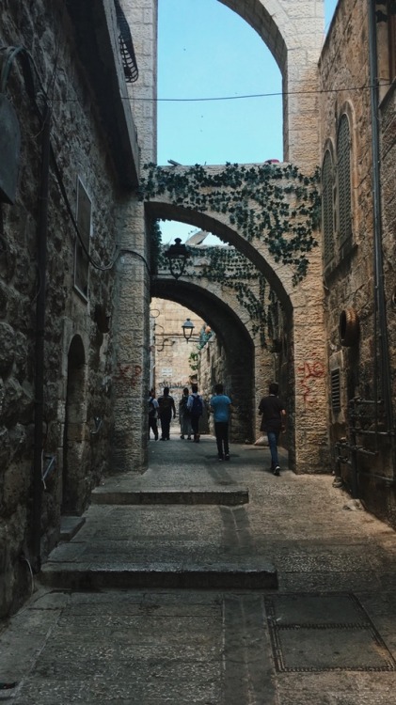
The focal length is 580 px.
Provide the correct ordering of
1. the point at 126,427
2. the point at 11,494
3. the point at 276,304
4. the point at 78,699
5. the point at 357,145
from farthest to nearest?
the point at 276,304, the point at 126,427, the point at 357,145, the point at 11,494, the point at 78,699

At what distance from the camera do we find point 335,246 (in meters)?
6.98

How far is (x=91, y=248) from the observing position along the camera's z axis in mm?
5734

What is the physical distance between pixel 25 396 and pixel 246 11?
776 cm

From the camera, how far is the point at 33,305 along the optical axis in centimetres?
352

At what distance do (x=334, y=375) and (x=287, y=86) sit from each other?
4.21m

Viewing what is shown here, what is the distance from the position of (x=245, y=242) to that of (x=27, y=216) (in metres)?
4.88

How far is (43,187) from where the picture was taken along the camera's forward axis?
362 centimetres

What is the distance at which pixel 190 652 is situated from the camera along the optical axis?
8.86 feet

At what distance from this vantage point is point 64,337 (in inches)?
173

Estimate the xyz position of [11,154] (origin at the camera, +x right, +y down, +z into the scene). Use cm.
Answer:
(-89, -95, 278)

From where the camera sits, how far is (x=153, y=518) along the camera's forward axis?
528 centimetres

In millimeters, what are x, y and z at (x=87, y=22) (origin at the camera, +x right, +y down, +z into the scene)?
(-910, -2735, 4801)

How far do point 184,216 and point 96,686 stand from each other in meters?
6.81

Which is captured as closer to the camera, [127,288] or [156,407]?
[127,288]

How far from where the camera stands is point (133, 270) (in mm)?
7762

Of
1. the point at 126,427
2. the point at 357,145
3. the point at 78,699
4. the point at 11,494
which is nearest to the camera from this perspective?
the point at 78,699

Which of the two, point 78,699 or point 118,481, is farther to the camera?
point 118,481

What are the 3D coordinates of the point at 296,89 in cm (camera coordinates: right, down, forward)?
(138, -366, 809)

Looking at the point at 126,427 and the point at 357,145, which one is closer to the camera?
the point at 357,145

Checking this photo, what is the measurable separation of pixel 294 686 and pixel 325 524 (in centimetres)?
279

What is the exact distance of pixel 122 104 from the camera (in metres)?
5.91

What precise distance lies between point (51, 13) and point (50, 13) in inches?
1.1
